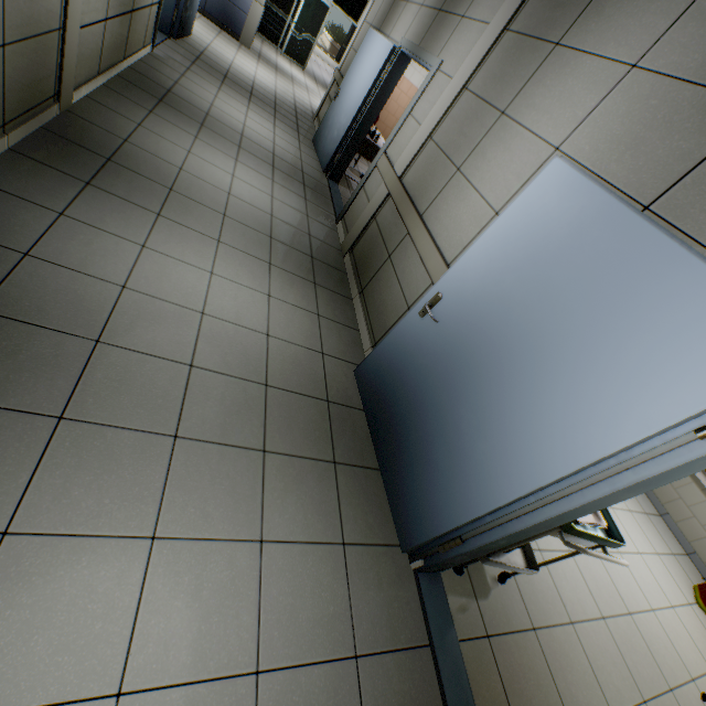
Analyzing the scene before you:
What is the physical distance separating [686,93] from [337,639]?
123 inches

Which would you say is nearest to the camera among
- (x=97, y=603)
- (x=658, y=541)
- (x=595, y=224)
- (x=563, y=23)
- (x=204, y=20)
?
(x=97, y=603)

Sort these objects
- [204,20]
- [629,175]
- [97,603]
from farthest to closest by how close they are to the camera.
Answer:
1. [204,20]
2. [629,175]
3. [97,603]

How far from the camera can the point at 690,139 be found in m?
1.62

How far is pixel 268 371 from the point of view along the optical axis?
8.39ft

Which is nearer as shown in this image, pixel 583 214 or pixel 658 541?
pixel 583 214

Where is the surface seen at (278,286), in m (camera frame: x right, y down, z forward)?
(-0.70, -0.62, 3.30)

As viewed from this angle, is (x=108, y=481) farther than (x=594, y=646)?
No

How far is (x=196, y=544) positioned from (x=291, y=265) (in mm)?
2724

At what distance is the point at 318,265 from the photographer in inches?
158

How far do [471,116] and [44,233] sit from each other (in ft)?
11.1

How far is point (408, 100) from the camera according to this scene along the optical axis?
27.7 feet

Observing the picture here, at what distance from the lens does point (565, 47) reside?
2.43 metres

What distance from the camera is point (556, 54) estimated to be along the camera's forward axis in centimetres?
248

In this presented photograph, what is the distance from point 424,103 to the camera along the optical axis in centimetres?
395

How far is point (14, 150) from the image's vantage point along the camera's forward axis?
2.52 m

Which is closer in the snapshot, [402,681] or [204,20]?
[402,681]

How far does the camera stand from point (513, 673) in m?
2.13

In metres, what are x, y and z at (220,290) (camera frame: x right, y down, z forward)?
(-1.06, -0.50, 2.81)

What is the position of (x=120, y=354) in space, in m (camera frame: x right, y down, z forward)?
(-1.32, 0.01, 2.00)

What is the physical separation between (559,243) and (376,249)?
7.48 ft

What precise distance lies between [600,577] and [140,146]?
6.02 meters

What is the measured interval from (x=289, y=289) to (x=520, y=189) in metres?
2.06
